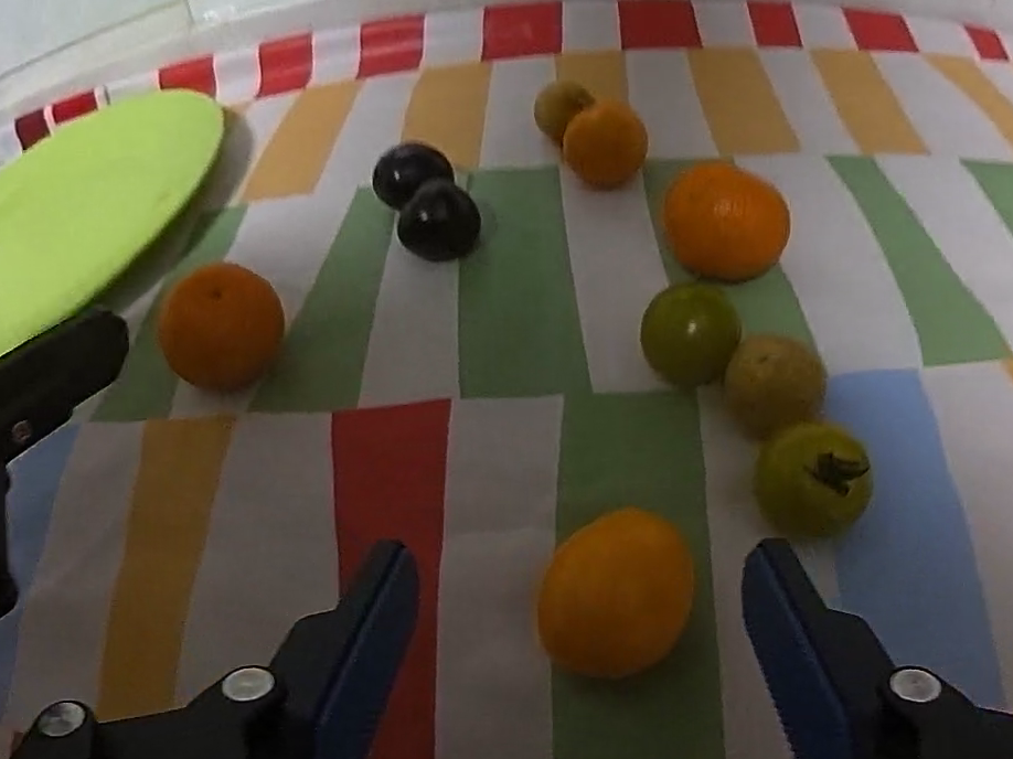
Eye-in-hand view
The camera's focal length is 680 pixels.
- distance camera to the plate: 10.4 in
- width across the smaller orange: 1.2 in
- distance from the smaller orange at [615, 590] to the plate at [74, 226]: 12.4 in
